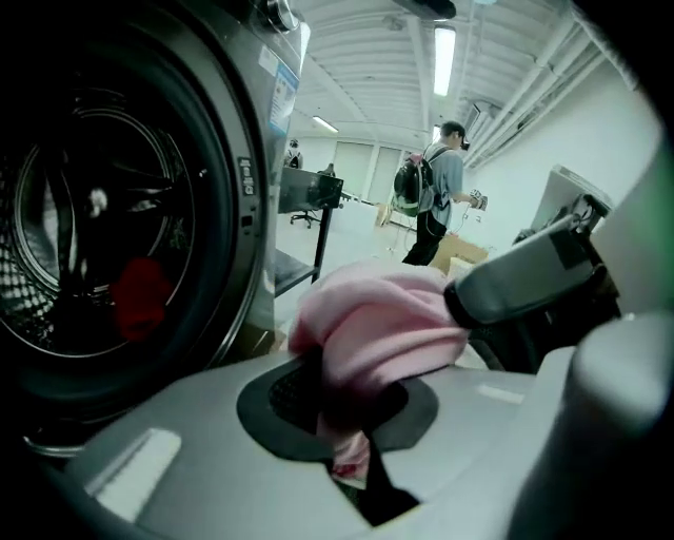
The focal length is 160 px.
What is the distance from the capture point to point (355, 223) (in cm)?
304.7

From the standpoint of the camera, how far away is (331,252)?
2.095m

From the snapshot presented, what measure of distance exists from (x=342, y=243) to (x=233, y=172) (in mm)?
2357

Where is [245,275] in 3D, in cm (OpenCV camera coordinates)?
(-15.7, 1.6, 26.5)

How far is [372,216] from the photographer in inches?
115.75

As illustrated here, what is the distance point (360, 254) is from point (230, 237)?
2095mm

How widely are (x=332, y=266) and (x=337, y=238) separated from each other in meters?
0.992

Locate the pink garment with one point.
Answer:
[379, 321]

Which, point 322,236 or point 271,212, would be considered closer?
point 271,212

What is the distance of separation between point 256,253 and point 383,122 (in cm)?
495.1

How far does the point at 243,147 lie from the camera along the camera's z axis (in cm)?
16.2

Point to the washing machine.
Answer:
[116, 191]

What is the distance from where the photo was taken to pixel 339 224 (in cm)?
314.6

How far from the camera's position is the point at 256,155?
18.5cm

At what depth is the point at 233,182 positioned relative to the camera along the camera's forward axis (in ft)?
0.583

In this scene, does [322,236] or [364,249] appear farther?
[364,249]

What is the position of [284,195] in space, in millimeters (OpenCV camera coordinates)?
(-154, -229, 472)

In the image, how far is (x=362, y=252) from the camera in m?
2.308

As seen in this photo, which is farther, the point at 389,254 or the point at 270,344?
the point at 389,254
